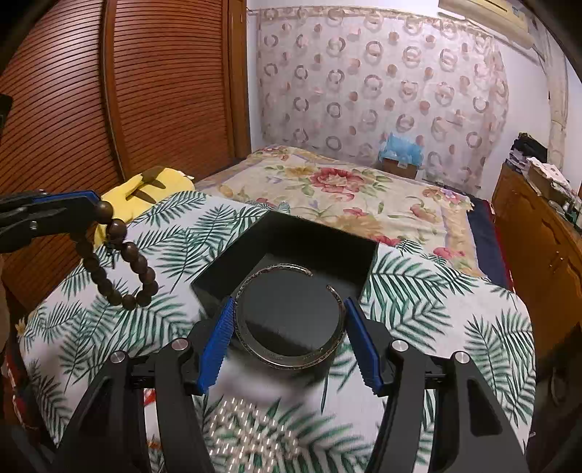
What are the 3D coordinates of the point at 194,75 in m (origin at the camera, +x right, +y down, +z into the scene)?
(-0.466, -0.837, 0.789)

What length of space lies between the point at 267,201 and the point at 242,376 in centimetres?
81.3

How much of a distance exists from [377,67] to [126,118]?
1.81 meters

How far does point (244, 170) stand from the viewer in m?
1.09

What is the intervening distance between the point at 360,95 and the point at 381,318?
76.69 inches

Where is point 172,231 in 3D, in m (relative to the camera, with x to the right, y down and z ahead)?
(-0.188, -0.023, 0.326)

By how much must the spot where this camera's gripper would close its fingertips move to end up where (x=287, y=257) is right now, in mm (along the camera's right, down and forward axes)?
(-3, -22, 137)

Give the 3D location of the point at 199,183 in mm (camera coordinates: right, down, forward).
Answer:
(-397, -274, 910)

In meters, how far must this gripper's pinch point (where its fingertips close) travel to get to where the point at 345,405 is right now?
0.10

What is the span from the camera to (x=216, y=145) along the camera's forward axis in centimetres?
113.8

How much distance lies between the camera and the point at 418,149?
1.53m

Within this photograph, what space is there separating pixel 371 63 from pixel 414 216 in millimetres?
1443

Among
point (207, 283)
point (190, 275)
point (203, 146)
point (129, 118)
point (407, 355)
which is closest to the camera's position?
point (407, 355)

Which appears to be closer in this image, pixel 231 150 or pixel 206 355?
pixel 206 355

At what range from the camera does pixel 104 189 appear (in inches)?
25.55

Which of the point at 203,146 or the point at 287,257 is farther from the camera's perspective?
the point at 203,146

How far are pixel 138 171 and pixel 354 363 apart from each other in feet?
3.24

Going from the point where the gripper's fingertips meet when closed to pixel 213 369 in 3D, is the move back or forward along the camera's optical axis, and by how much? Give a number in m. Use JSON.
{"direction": "back", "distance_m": 0.055}

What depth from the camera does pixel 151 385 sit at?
57 mm

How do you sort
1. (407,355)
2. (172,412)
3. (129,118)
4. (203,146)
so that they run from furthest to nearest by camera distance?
(203,146) > (129,118) > (407,355) > (172,412)

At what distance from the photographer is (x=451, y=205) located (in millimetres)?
939

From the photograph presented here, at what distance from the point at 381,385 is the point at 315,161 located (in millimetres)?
1348

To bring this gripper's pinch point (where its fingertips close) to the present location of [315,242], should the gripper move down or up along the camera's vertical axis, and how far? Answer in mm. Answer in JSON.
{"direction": "up", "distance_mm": 40}

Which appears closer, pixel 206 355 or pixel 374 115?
pixel 206 355

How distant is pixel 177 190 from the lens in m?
0.64

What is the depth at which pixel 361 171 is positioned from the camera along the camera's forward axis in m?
1.19

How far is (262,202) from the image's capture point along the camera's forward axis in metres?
0.92
